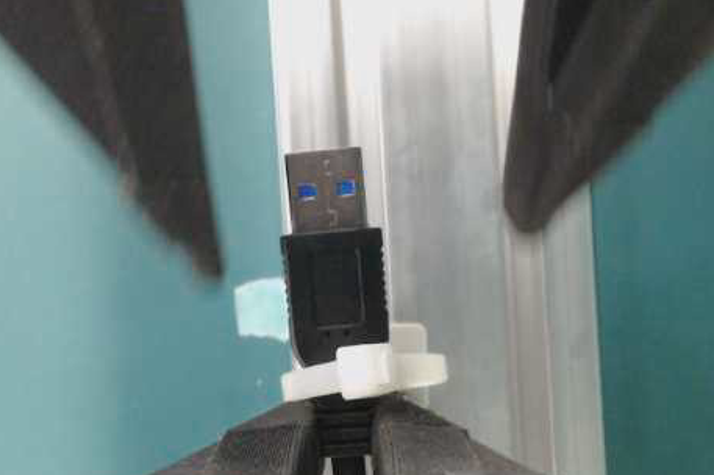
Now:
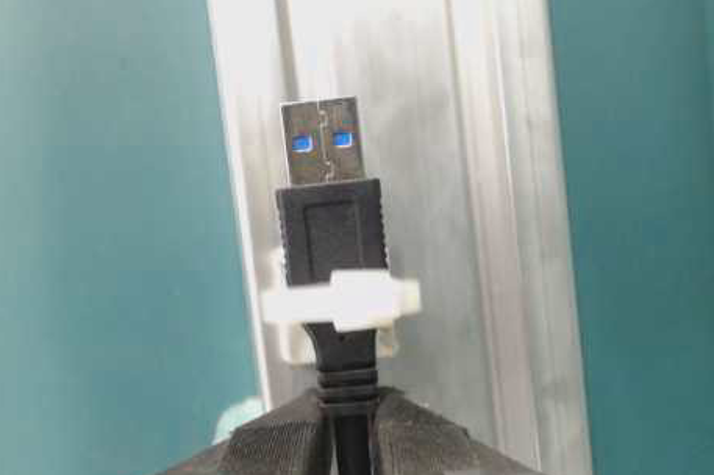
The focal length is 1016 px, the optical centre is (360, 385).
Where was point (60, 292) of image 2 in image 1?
out of view
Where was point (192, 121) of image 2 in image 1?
out of view
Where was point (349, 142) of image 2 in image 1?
moved
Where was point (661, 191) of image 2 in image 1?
out of view
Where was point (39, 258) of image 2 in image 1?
out of view
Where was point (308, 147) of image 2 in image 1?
moved
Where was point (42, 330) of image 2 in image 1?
out of view
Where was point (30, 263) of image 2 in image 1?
out of view
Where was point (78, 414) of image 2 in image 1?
out of view
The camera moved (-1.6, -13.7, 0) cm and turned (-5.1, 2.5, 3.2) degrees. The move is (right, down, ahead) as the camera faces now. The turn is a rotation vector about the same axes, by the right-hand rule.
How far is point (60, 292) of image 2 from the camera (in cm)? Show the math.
Same point in image 1: out of view, so can't triangulate
Estimated depth ≈ 20.7 cm
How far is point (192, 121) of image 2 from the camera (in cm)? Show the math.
Same point in image 1: out of view, so can't triangulate
Estimated depth ≈ 20.7 cm
